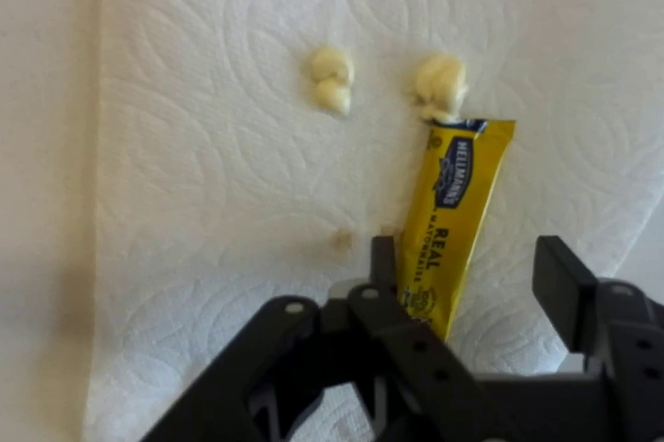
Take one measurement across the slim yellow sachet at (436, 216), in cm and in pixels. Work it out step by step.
Physical size ≈ 2.4 cm
Endpoints: (409, 208), (479, 230)
Size in the image = √((479 - 409)² + (230 - 208)²) = 73 px
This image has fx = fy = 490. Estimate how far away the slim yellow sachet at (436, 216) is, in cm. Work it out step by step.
Depth = focal length · physical size / size in the image = 490 · 2.4 / 73 = 16.1 cm
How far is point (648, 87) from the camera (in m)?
0.141
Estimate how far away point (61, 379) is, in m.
0.166
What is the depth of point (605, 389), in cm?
9.2
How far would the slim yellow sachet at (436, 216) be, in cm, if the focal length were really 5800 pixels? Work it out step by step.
Depth = focal length · physical size / size in the image = 5800 · 2.4 / 73 = 190.7 cm
